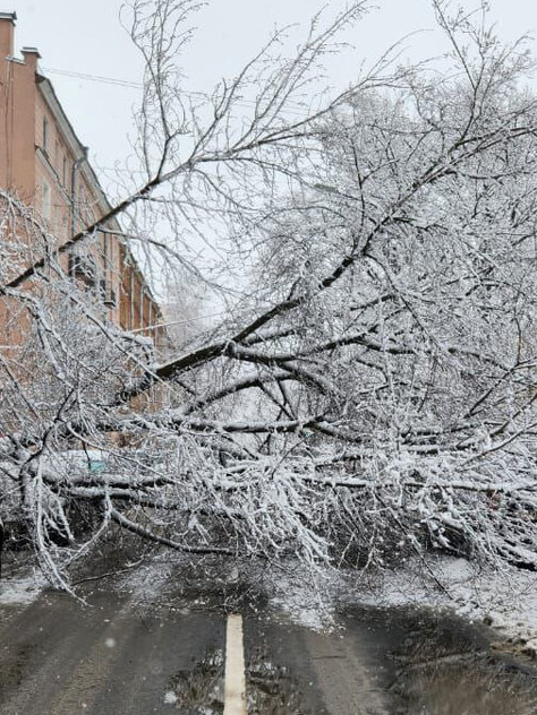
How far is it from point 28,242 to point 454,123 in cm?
550

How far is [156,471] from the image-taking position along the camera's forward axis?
10224mm

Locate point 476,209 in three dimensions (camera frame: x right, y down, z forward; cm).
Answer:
(236, -166, 1011)

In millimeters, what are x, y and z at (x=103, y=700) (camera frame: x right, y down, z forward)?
(-1065, 2223, 5649)

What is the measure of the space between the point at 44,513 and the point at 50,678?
3.61 meters

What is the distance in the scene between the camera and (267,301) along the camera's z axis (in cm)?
1103

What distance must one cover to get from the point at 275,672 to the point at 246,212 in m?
6.22

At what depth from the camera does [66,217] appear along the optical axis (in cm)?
1172

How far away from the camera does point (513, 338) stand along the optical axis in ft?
33.7

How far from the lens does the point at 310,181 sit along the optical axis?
1085 cm

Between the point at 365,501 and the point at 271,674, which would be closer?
the point at 271,674

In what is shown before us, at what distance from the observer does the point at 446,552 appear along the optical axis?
11.4 meters

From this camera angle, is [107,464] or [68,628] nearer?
[68,628]

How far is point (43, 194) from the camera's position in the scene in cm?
2085

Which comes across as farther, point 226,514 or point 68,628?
point 226,514

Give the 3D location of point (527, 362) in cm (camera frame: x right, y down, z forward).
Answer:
(276, 6, 936)

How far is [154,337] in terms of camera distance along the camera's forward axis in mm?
11291

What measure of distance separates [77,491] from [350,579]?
3.48 metres

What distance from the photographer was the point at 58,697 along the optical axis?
5740 millimetres

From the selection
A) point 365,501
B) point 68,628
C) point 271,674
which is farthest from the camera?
point 365,501

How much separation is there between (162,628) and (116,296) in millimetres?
5053

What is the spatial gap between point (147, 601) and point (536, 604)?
13.4 ft

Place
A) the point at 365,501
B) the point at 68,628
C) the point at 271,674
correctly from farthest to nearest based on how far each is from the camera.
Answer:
1. the point at 365,501
2. the point at 68,628
3. the point at 271,674
